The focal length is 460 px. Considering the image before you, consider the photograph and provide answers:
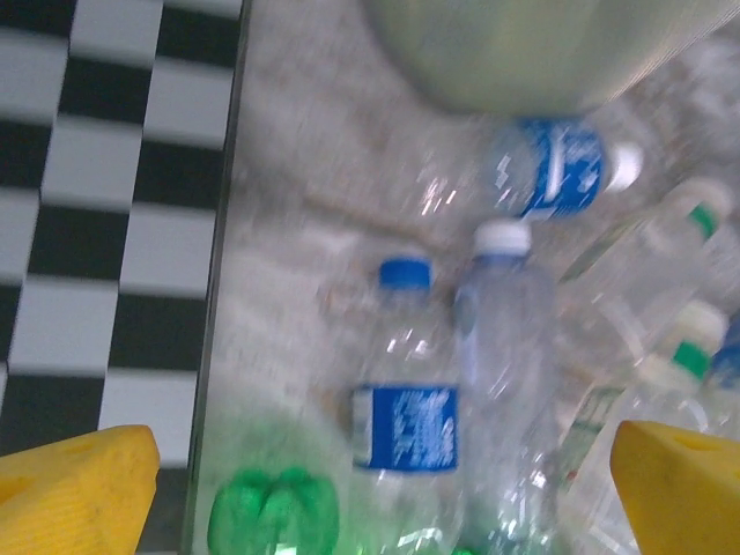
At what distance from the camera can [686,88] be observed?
0.372m

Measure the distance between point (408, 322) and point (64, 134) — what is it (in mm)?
197

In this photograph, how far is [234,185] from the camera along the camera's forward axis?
0.274 m

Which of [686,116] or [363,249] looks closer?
[363,249]

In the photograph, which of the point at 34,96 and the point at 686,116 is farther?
the point at 686,116

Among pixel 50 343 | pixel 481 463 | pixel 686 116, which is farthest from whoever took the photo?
pixel 686 116

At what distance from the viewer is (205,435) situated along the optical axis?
0.812 ft

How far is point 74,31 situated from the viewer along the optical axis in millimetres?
227

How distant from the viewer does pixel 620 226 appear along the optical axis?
0.972 feet

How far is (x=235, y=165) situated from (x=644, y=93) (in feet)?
1.063

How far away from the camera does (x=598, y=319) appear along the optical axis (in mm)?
256

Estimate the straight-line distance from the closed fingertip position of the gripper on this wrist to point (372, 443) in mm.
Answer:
138

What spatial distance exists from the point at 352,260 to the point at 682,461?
224 mm

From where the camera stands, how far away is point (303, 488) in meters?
0.218

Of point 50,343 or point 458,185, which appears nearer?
point 50,343

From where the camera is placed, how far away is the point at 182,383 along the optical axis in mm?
213

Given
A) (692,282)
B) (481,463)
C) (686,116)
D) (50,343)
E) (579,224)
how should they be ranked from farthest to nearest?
(686,116) → (579,224) → (692,282) → (481,463) → (50,343)

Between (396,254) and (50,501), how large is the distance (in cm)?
23.7

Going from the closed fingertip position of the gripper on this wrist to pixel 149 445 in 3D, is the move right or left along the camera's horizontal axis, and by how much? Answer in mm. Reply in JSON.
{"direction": "left", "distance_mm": 48}

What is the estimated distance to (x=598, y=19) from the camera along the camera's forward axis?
19.4 cm

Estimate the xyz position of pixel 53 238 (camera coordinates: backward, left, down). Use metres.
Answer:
(-0.210, 0.151, -0.018)

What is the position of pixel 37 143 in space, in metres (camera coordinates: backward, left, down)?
(-0.215, 0.162, -0.064)

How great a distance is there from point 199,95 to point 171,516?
0.679 ft

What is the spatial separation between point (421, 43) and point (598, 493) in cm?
28.5

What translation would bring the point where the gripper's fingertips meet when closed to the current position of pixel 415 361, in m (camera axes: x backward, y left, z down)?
(-0.142, -0.019, 0.008)

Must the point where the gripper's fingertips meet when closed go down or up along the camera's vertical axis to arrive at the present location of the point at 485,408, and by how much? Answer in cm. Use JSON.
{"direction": "down", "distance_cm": 3.6}

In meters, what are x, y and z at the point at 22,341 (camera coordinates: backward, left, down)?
(-0.201, 0.158, 0.028)
